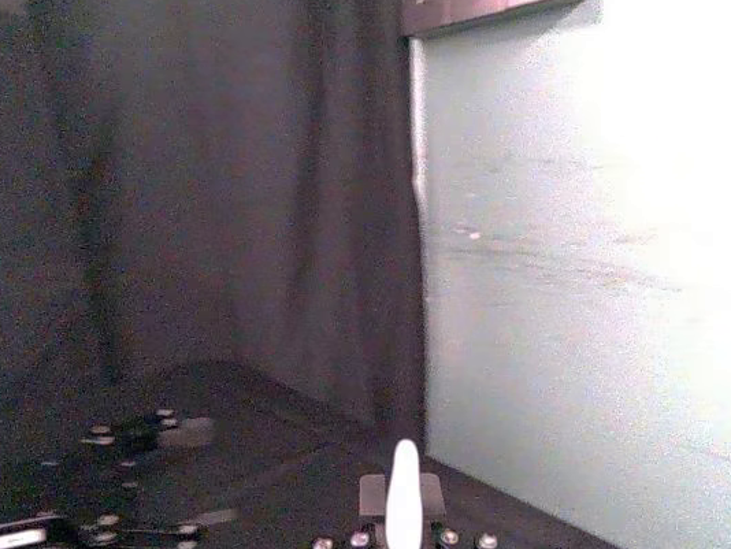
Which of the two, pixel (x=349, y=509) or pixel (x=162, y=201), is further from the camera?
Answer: The more distant is pixel (x=162, y=201).
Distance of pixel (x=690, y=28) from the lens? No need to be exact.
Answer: Maybe 59 cm.
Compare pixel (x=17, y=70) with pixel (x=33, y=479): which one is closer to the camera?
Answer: Pretty sure it's pixel (x=33, y=479).
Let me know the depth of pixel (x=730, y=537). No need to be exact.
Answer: Approximately 63 cm.
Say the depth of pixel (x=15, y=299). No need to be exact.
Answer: Close to 67 cm.
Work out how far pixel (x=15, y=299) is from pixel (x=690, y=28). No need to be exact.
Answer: Just about 85 cm.
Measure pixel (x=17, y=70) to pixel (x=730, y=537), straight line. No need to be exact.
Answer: It comes to 100 cm.
